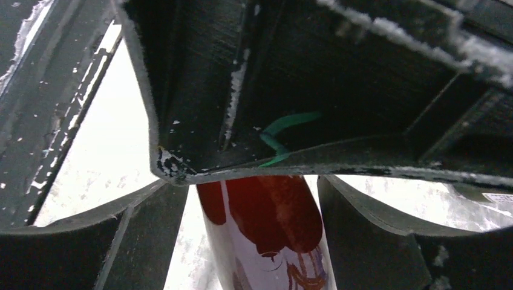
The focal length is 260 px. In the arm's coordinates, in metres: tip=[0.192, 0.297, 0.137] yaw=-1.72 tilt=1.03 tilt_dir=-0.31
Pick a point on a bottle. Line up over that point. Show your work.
Bottle: pixel (261, 209)
Going straight down, the gripper lands at: (251, 176)
Offset right in the picture ~ -0.005 m, ignoring height (the point only appears right of the landing spot because of the viewpoint)
Offset up in the picture ~ -0.014 m
Picture right, in the arm's axes = (cos(yaw), sin(yaw)) = (cos(-1.72), sin(-1.72)) = (-0.149, -0.989)
Picture up, in the arm's axes = (-sin(yaw), cos(yaw)) = (0.989, -0.149)
Move = offset right * picture right + offset up * picture up = -0.005 * (-0.149, -0.989) + (-0.014) * (0.989, -0.149) = (-0.013, 0.007) m
New position = tip + move = (0.192, 0.297) + (-0.013, 0.007) = (0.179, 0.304) m
Length of the move = sqrt((-0.013)**2 + 0.007**2) = 0.015 m
Lined up before moving (within 0.02 m)? 0.015 < 0.02, so yes
